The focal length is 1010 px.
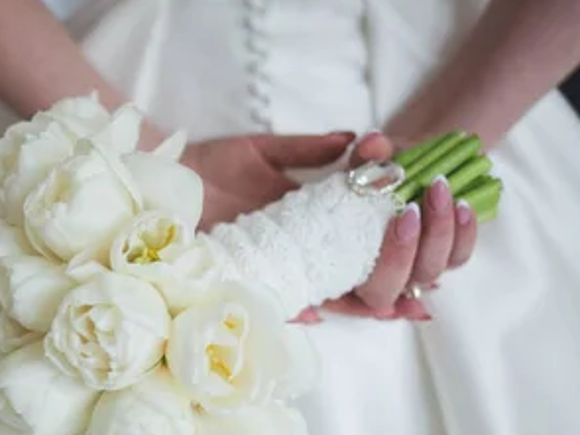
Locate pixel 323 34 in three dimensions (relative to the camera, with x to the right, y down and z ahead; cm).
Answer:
(2, -13, 73)

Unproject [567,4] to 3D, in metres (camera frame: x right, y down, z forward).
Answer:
(0.18, -0.14, 0.71)

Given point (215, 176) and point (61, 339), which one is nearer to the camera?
point (61, 339)

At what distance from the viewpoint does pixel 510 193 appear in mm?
729

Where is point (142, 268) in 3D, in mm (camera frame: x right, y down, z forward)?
(-73, 25, 494)

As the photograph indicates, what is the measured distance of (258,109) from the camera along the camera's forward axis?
699 millimetres

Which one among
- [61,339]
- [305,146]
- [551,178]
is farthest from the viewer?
[551,178]

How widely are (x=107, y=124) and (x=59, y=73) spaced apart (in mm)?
117

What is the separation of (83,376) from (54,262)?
0.22 feet

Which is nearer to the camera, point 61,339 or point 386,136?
point 61,339

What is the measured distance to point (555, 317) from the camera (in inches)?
27.2

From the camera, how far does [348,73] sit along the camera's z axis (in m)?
0.73

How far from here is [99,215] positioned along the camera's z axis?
504 mm

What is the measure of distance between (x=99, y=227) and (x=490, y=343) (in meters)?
0.28

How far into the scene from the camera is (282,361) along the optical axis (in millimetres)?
493

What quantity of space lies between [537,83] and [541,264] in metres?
0.12

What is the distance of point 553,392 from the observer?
2.17 feet

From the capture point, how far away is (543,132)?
783 millimetres

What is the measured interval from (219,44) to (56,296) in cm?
28

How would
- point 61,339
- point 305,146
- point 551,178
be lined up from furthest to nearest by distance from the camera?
point 551,178
point 305,146
point 61,339

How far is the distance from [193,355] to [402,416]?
0.21 m

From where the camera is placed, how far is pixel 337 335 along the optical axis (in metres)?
0.64
